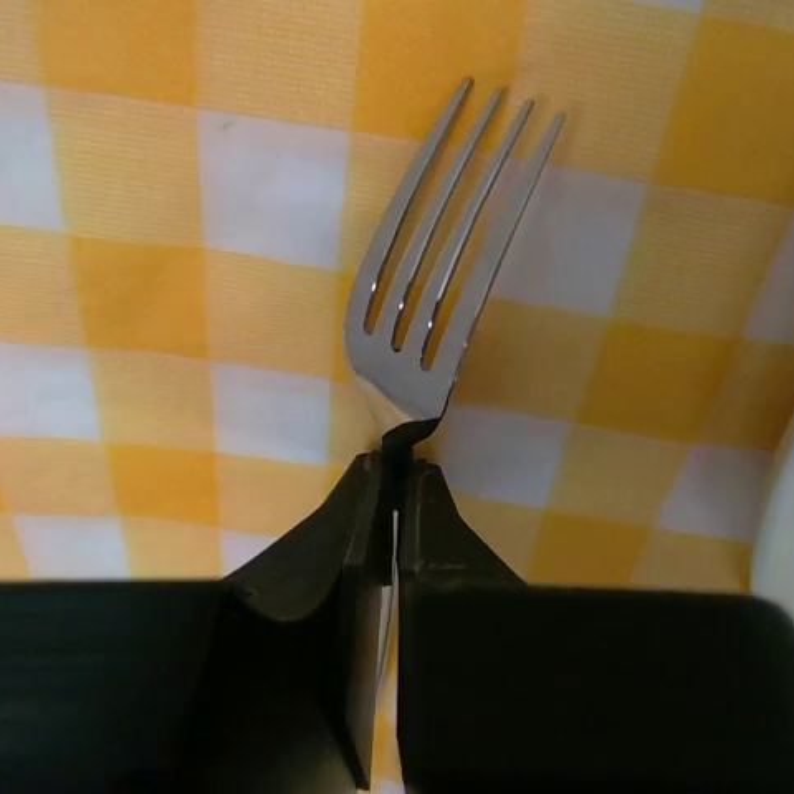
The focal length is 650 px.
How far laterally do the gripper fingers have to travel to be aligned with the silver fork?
Right 0.3 cm.
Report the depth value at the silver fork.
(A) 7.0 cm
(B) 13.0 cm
(B) 13.0 cm
